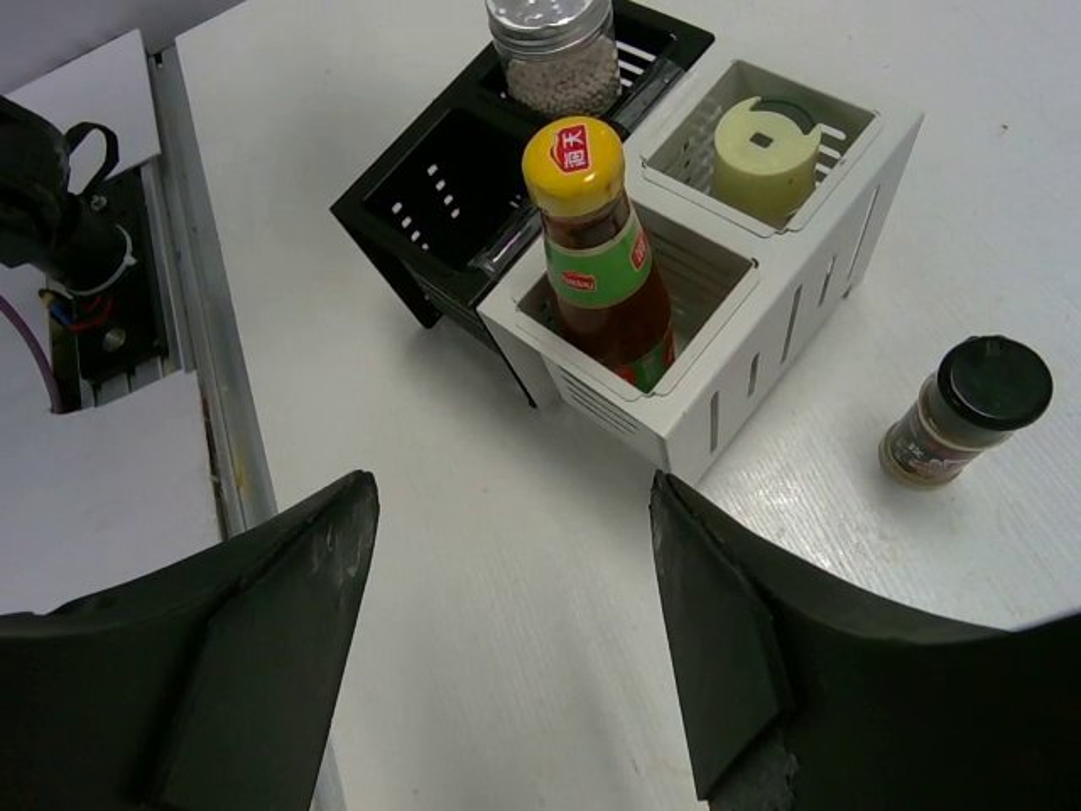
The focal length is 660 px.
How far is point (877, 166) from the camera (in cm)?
28.2
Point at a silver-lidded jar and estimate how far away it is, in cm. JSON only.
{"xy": [558, 49], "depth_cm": 30.2}
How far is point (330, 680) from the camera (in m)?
0.12
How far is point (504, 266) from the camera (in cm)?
30.7
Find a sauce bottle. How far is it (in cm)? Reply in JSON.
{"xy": [605, 279], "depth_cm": 24.8}
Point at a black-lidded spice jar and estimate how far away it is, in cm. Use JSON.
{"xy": [992, 387], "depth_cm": 26.3}
